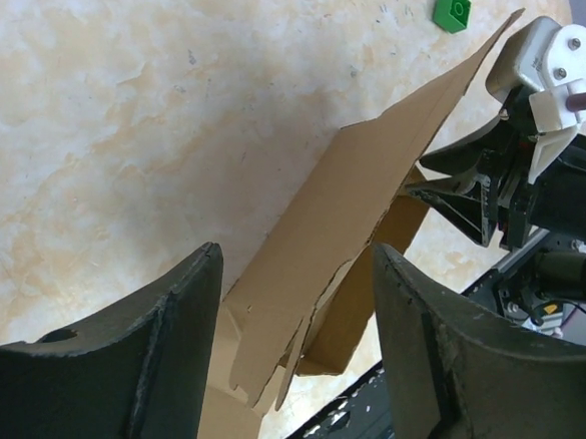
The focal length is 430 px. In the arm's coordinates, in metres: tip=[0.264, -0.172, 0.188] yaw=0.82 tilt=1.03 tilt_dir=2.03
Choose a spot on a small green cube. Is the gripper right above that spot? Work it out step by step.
Small green cube: pixel (452, 10)
Where the gripper would land: (163, 239)
Offset right in the image ≈ 0.283 m
Offset up in the image ≈ 0.234 m
Image right, in the arm's axes = (cos(yaw), sin(yaw)) = (cos(0.82), sin(0.82)) = (0.682, 0.731)
Image up, in the arm's axes = (-sin(yaw), cos(yaw)) = (-0.731, 0.682)
Move = offset right × image right + offset up × image up = 0.283 × (0.682, 0.731) + 0.234 × (-0.731, 0.682) = (0.022, 0.366) m
Goal = tip + move = (0.264, -0.172) + (0.022, 0.366) = (0.286, 0.194) m
Length of the move = √(0.022² + 0.366²) = 0.367 m
Lined up (within 0.02 m)? 0.367 ≥ 0.02, so no
